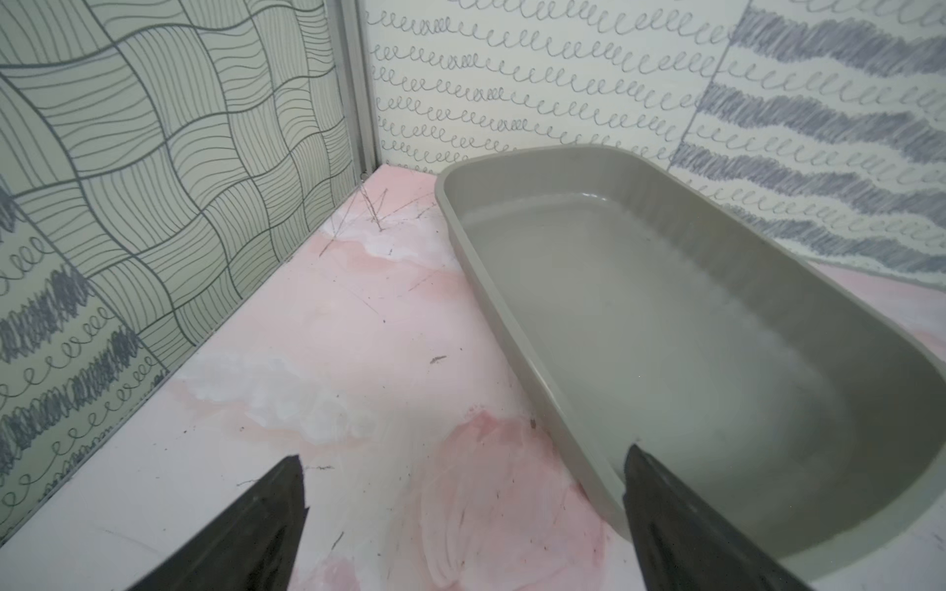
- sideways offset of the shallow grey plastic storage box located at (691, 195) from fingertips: 8.9 inches to the right
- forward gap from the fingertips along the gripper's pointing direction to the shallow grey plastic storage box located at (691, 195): 10.8 inches
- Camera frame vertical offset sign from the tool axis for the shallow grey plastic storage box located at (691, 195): up
